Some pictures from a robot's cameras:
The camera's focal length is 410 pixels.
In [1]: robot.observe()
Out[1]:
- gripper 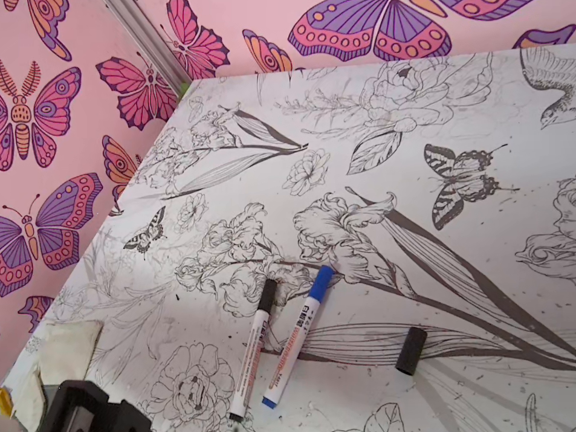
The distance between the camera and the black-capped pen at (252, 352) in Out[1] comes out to 15.7 inches.
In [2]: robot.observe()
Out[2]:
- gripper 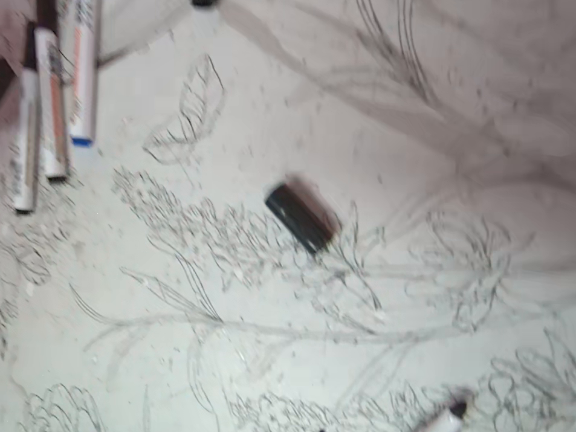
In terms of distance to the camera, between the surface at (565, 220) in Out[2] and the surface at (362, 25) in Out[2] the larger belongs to the surface at (362, 25) in Out[2].
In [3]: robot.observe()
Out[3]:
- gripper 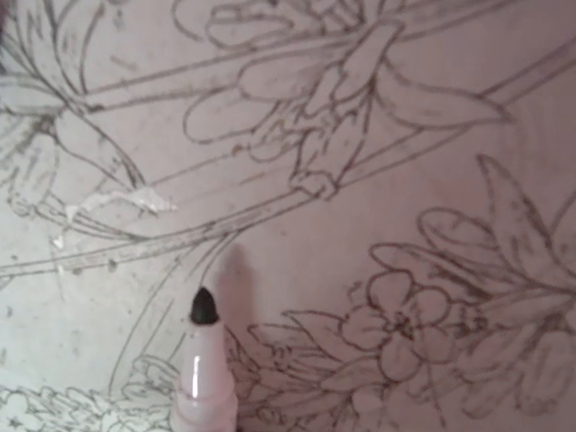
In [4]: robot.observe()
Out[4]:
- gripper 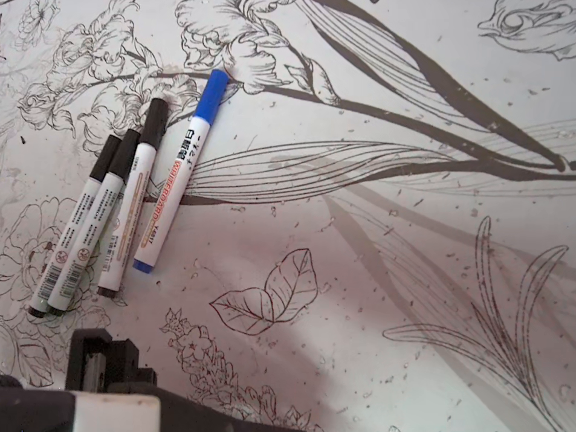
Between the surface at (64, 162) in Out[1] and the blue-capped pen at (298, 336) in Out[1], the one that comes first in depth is the blue-capped pen at (298, 336) in Out[1].
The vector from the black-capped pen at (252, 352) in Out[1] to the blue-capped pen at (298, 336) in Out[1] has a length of 2.0 inches.
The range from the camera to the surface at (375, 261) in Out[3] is 3.1 inches.
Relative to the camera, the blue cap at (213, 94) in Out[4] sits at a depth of 10.7 inches.
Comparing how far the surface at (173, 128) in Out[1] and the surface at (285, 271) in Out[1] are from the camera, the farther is the surface at (173, 128) in Out[1].
